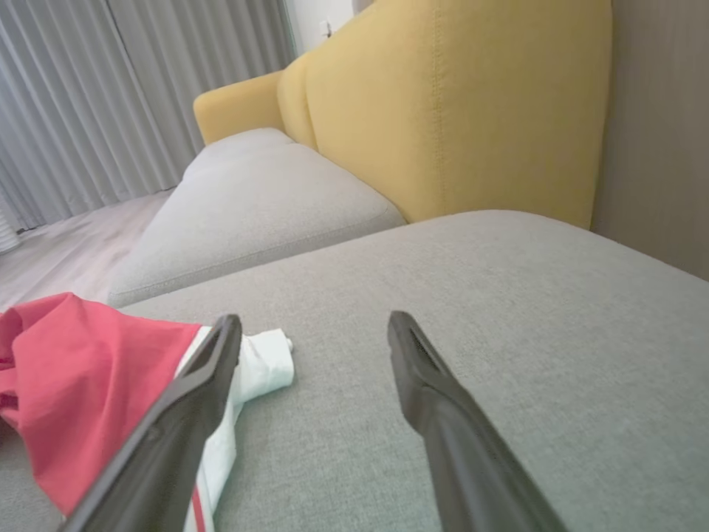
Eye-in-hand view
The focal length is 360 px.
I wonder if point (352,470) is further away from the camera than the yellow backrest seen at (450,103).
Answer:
nope
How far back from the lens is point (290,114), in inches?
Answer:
~79 inches
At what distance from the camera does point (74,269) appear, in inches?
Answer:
~72 inches
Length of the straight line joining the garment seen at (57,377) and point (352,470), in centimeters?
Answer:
~17 centimeters
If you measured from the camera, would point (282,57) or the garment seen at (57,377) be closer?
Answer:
the garment seen at (57,377)
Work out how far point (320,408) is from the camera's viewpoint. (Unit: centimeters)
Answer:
~22 centimeters
